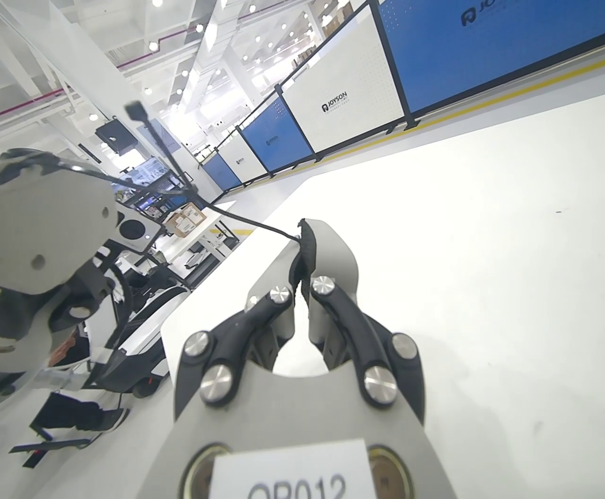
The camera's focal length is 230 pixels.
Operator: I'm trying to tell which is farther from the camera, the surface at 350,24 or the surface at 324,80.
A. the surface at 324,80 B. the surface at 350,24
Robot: A
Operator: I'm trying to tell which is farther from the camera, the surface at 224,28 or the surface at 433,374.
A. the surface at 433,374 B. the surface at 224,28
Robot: B
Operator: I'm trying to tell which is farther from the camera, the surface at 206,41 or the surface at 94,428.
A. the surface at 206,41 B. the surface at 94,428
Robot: A
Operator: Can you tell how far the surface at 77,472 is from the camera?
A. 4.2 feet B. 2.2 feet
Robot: A
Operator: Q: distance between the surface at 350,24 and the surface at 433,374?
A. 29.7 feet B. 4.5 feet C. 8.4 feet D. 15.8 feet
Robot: C
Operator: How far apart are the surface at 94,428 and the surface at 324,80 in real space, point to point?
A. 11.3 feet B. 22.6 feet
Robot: A
